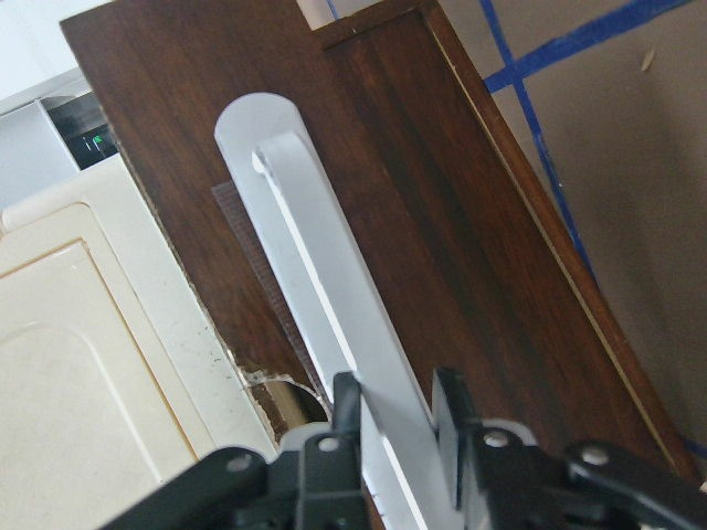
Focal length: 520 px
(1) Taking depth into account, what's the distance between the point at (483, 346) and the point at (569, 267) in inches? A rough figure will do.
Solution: About 3in.
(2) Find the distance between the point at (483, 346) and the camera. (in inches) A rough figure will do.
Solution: About 12in.
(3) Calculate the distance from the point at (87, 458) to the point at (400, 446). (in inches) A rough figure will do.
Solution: About 8in.
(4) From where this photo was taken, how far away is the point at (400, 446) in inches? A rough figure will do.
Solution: About 6in.
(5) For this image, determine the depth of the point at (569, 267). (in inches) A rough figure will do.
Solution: About 12in.
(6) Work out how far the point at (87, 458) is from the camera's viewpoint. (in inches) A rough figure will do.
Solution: About 11in.
